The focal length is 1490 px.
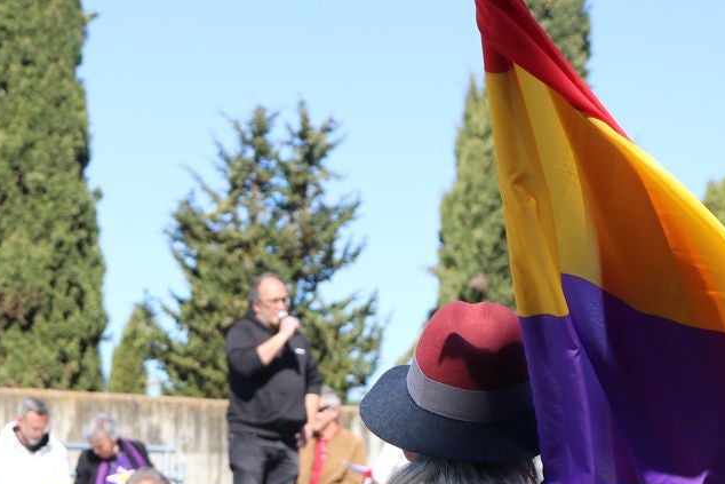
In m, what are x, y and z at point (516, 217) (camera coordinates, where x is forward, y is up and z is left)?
(3.05, 0.05, -0.31)

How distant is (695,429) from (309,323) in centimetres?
1997

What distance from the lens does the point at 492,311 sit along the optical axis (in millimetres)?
2698

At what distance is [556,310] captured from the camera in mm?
2954

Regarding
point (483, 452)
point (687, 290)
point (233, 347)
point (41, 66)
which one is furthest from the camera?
point (41, 66)

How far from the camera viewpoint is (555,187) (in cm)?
304

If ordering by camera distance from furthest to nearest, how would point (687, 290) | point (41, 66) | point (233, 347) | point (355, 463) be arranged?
point (41, 66) → point (355, 463) → point (233, 347) → point (687, 290)

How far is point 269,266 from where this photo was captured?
23160 millimetres

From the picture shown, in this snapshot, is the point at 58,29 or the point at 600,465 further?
the point at 58,29

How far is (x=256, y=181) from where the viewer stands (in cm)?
2402

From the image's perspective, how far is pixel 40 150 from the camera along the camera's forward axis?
21863 mm

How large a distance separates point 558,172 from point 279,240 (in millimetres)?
20422

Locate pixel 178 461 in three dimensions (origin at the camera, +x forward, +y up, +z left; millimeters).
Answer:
(13277, -1972, 1648)

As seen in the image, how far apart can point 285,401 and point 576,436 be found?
6.43m

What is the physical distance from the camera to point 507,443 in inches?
99.7

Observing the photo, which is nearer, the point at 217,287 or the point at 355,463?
the point at 355,463

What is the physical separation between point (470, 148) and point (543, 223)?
25.7 metres

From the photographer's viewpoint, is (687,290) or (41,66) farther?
(41,66)

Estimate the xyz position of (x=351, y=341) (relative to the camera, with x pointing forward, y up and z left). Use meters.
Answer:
(23.33, -1.55, 0.17)

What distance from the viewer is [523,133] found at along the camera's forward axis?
3.07 meters

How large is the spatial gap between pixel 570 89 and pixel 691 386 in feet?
2.08

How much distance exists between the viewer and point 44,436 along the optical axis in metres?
10.4

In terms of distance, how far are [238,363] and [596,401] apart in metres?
6.27
